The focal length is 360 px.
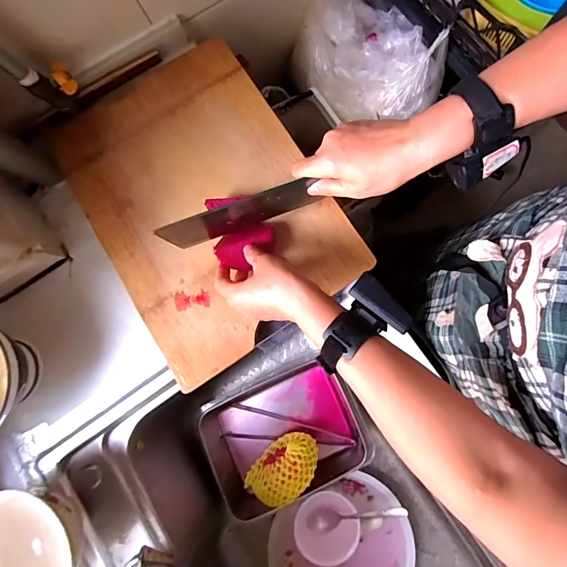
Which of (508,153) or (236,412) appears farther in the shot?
(236,412)

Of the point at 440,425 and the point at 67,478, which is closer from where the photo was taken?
the point at 440,425

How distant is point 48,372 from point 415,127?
58.8 cm

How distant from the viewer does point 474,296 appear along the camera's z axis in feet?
1.289

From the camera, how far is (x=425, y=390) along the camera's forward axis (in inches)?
12.29

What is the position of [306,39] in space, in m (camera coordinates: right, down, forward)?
(0.043, -0.470, 0.637)

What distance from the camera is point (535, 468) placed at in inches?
9.83

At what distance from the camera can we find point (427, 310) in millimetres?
584

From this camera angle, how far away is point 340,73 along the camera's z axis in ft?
1.923

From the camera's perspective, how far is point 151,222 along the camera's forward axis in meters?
0.541

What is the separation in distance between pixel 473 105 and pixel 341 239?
0.846 ft

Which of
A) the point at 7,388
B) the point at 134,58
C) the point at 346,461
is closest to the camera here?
the point at 7,388

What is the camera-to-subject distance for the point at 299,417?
719 mm

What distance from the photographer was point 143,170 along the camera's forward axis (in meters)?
0.548

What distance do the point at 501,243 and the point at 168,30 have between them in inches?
23.12

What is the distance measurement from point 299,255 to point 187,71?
33.9cm

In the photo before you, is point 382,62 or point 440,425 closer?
point 440,425

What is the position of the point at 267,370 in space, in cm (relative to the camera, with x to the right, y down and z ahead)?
(-2.4, 15.7, 72.3)

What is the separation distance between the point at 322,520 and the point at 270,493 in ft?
0.356

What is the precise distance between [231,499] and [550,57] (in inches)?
29.56

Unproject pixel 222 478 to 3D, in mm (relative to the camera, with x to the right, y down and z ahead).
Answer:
(-96, 324, 690)

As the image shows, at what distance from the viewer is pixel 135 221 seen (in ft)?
1.788

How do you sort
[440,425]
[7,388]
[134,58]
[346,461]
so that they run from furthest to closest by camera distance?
[346,461], [134,58], [7,388], [440,425]
